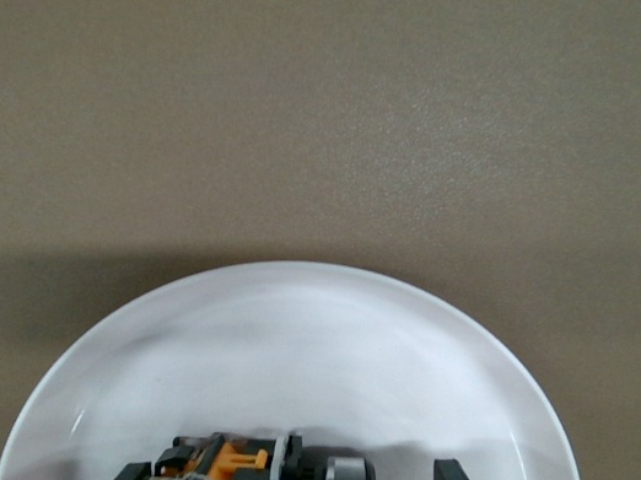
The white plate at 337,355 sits 4.5 cm from the gripper's fingertips.
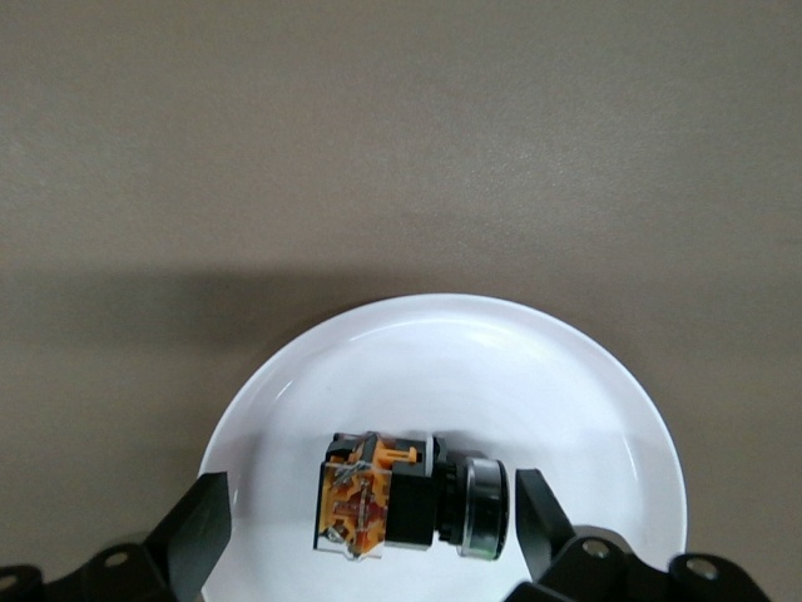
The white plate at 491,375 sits 5.9 cm from the gripper's fingertips.
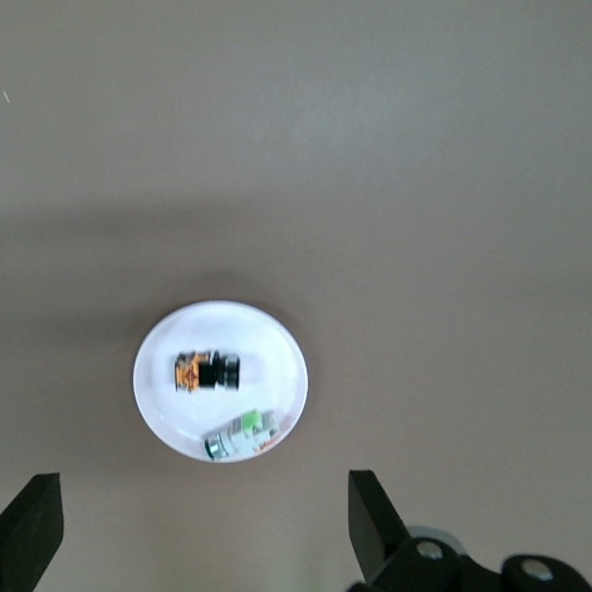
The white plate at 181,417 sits 38.4 cm from the gripper's fingertips.
